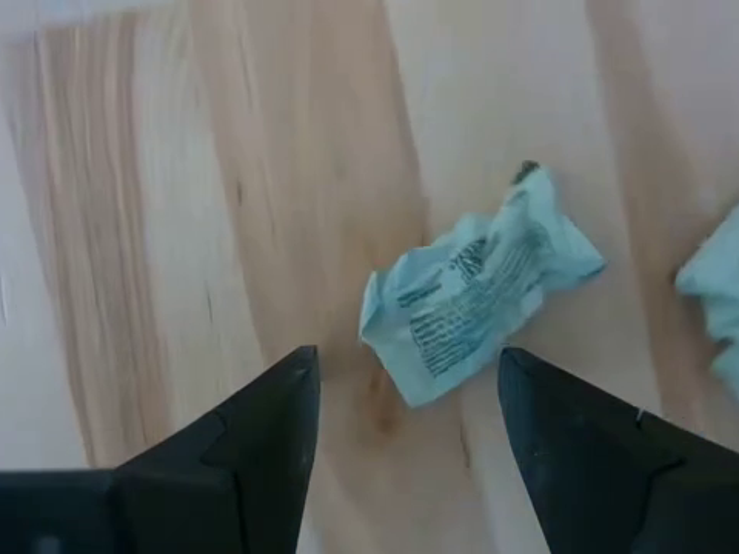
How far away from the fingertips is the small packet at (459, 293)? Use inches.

Estimated at 0.8in.

